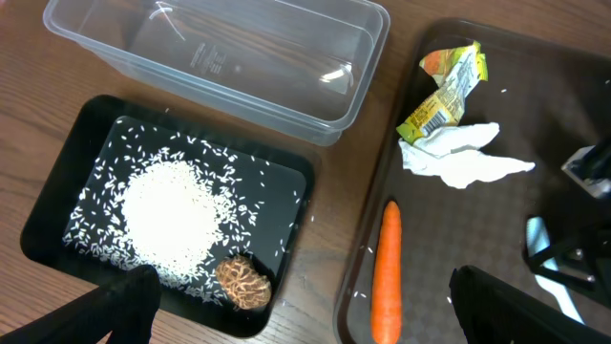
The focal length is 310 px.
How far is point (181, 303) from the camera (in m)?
0.329
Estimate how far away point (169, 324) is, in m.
0.330
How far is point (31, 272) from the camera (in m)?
0.348
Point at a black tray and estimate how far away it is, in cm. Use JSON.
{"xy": [463, 224], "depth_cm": 34.2}
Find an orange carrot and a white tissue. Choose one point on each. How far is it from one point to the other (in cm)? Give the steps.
Orange carrot: pixel (387, 310), depth ≈ 30.2 cm
White tissue: pixel (444, 156), depth ≈ 32.6 cm
Offset in the image plane ≈ 16.5 cm
Depth offset = 32.6 − 30.2 = 2.4 cm
Straight-line distance = √(offset in the image plane² + depth offset²) = √(16.5² + 2.4²) = 16.7 cm
